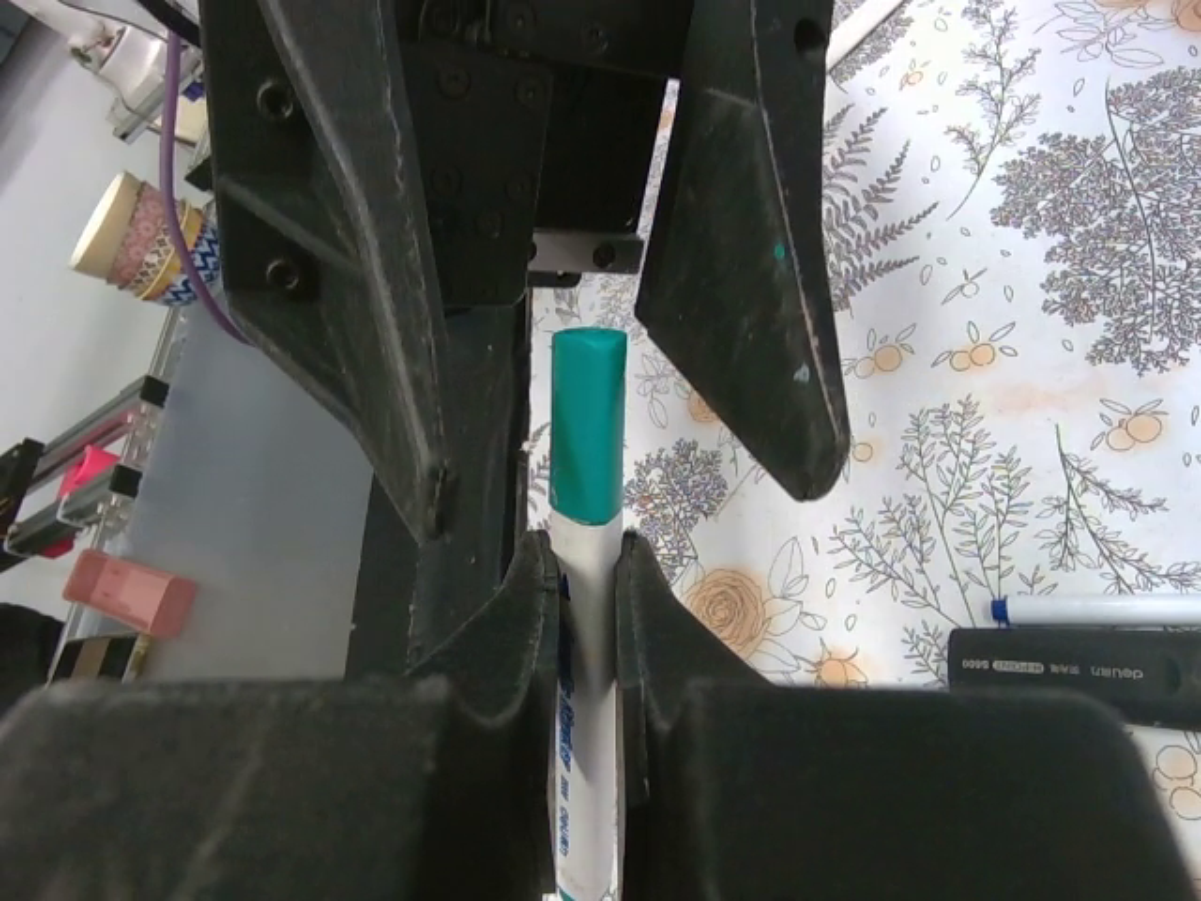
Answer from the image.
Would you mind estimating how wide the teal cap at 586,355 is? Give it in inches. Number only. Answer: 0.5
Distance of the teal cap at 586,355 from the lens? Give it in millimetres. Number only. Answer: 115
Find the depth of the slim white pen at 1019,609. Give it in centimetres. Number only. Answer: 23.8
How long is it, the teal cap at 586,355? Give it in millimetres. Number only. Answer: 31
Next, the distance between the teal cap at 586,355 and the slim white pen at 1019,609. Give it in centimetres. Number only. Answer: 19.6
